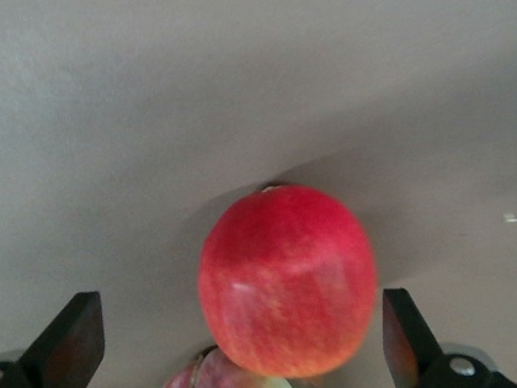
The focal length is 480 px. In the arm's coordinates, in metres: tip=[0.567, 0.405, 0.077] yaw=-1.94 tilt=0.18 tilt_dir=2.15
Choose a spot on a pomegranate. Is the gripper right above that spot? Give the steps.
Pomegranate: pixel (287, 281)
Spot straight below the gripper: (250, 274)
Gap right in the image: about 0.015 m
Gap up in the image: about -0.002 m
Image right, in the arm's axes = (cos(yaw), sin(yaw)) = (cos(-1.94), sin(-1.94)) = (-0.361, -0.933)
Image up, in the arm's axes = (-sin(yaw), cos(yaw)) = (0.933, -0.361)
Move = gap right * image right + gap up * image up = 0.015 * (-0.361, -0.933) + (-0.002) * (0.933, -0.361) = (-0.007, -0.013) m
Goal = tip + move = (0.567, 0.405) + (-0.007, -0.013) = (0.560, 0.392) m
Length of the move = sqrt((-0.007)^2 + (-0.013)^2) = 0.015 m
Lined up (within 0.02 m)? 0.015 < 0.02, so yes
